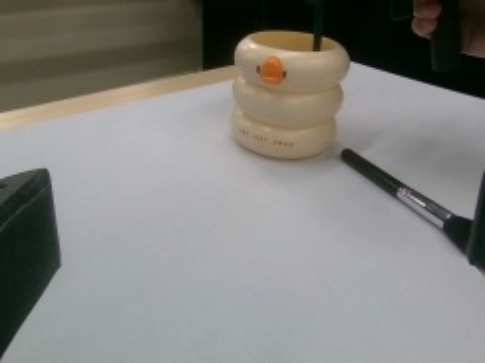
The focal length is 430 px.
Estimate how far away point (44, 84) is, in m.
1.54
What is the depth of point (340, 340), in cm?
22.3
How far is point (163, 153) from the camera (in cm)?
39.4
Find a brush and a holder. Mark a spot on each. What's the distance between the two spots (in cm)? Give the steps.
Brush: pixel (404, 195), depth ≈ 33.6 cm
Holder: pixel (291, 96), depth ≈ 36.2 cm
Difference across the image ≈ 11.7 cm
Depth difference = 36.2 - 33.6 = 2.6 cm
Distance = √(difference across the image² + depth difference²) = √(11.7² + 2.6²) = 12.0 cm
